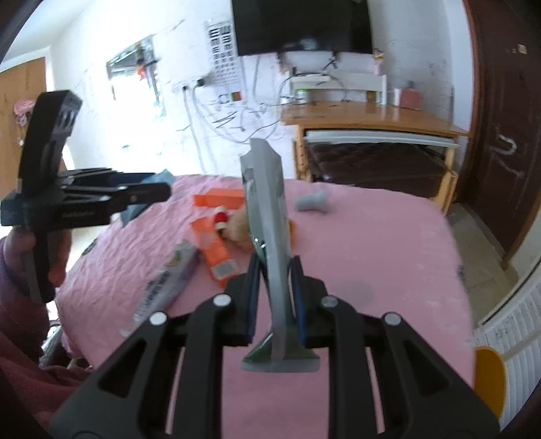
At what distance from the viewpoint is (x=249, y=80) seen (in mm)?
1304

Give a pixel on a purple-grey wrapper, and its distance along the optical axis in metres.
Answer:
(166,284), 0.194 metres

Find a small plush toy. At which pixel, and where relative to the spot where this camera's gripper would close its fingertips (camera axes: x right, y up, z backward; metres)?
[237, 226], offset (-0.043, 0.021, -0.104)

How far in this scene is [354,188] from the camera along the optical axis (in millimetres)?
328

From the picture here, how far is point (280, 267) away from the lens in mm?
97

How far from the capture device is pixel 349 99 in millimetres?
1330

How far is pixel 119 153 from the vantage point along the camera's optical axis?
1.737 m

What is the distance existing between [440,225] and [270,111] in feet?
4.780

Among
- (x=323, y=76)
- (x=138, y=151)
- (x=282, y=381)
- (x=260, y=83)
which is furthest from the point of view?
(x=138, y=151)

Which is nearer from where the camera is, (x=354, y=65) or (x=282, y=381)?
(x=282, y=381)

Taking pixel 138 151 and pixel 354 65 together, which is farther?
pixel 138 151

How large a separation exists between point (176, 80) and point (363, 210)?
173.9 cm

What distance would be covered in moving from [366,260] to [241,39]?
1.568 metres

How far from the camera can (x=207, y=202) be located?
12.96 inches

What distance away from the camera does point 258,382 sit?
12.4 centimetres

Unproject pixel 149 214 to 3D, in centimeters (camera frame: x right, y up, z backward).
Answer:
(-22.5, -0.2, -33.1)

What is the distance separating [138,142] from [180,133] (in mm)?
536

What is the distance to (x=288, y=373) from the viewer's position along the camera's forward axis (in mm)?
129

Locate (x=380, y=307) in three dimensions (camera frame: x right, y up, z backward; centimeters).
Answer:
(10.1, -9.0, -16.5)
